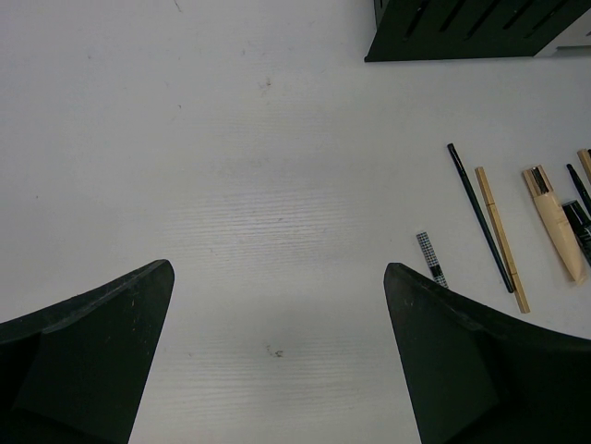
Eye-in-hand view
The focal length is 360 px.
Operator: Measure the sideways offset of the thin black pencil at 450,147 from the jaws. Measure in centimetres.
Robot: 17.0 centimetres to the right
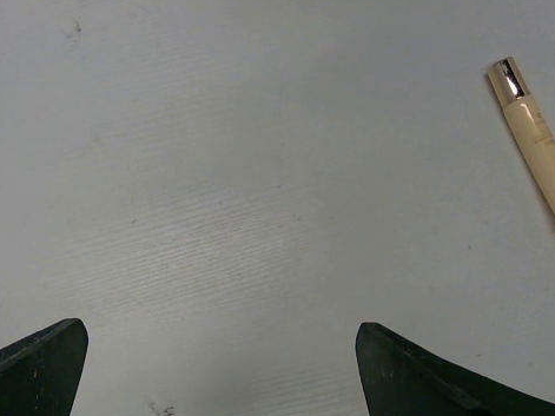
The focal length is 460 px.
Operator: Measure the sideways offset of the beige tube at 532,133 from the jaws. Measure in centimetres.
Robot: 19.9 centimetres to the right
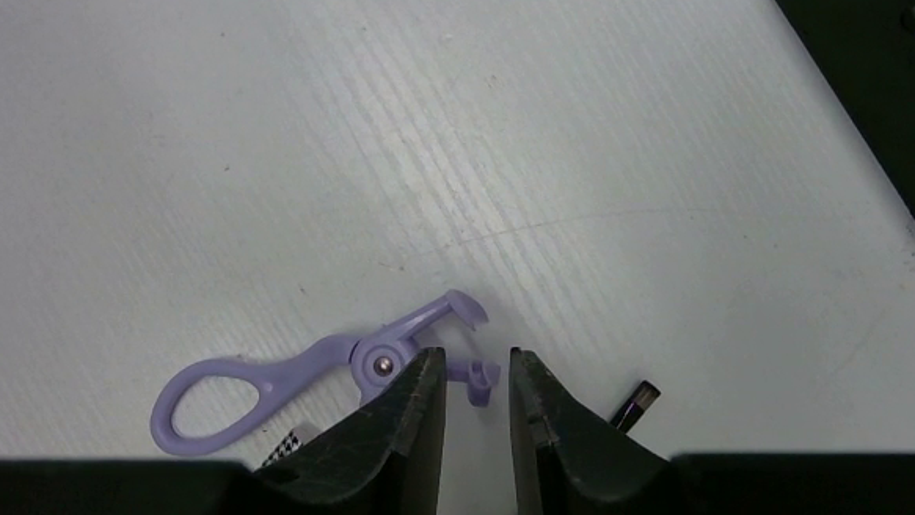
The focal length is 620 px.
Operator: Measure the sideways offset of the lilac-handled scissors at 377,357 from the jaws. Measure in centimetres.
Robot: 2.7 centimetres to the left
